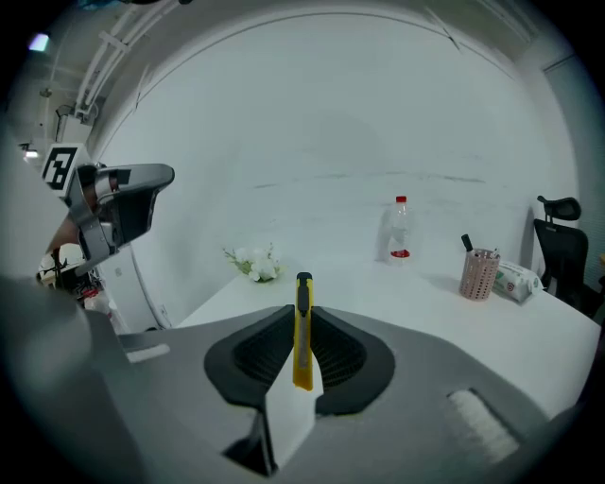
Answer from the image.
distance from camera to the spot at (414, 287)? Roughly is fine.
299 mm
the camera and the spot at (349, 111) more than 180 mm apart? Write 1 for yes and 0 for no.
1
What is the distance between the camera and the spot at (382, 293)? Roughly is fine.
306 mm
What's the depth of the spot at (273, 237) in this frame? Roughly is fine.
525 mm
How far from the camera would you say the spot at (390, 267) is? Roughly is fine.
425 mm
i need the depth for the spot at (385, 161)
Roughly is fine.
408 mm
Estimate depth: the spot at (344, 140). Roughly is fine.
415 mm
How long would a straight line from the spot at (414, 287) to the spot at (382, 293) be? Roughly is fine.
92 mm
